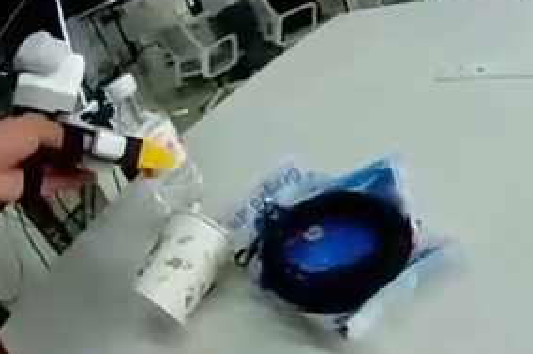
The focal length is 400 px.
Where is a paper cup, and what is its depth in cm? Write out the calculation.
Pixel: (187, 257)
Endpoints: (152, 246), (214, 283)
Span in the image = sqrt((214 - 152)**2 + (283 - 246)**2) = 72 px
Real span ~ 5.8 cm
Distance = focal length * real span / span in the image = 400 * 5.8 / 72 = 32.2 cm
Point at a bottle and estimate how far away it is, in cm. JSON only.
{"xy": [177, 185], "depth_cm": 42.3}
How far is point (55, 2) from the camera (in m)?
0.436
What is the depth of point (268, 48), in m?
3.079
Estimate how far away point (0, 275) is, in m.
1.362
